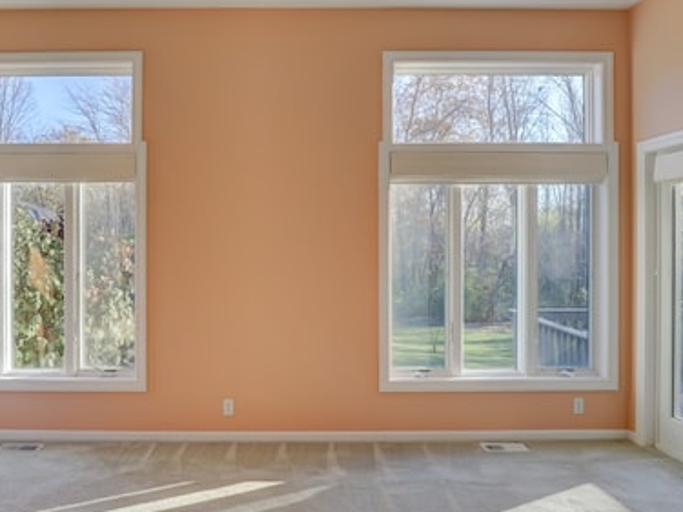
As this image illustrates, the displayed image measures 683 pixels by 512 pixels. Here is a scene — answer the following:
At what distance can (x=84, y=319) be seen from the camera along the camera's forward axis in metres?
4.36

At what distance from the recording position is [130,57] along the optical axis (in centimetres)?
424

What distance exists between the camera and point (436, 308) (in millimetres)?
4674

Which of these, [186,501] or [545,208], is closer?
[186,501]

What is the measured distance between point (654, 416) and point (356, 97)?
9.97 feet

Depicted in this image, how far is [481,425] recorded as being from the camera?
462 cm

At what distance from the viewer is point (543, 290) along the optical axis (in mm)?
4771

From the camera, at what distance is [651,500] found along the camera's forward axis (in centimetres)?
366

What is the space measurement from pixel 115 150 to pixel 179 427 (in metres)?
2.04

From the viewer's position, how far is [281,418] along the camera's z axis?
14.5 feet

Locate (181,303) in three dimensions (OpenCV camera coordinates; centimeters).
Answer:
(-116, 34, 432)

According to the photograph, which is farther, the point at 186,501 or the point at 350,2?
the point at 350,2

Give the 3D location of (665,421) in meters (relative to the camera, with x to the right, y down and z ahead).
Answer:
(2.15, 1.11, 4.48)

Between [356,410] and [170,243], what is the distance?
1.80 meters

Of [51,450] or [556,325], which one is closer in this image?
[51,450]

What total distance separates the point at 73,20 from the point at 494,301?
3.71 metres

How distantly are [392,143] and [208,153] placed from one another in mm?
1325

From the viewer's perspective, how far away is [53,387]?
4.23 meters

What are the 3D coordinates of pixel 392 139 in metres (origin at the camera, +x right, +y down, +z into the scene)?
(0.36, -0.85, 4.50)

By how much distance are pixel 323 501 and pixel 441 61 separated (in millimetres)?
3083

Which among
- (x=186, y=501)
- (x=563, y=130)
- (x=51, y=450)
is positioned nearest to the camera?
(x=186, y=501)

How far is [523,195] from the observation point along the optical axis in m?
4.72

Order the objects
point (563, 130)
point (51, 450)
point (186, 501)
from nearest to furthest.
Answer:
point (186, 501) → point (51, 450) → point (563, 130)
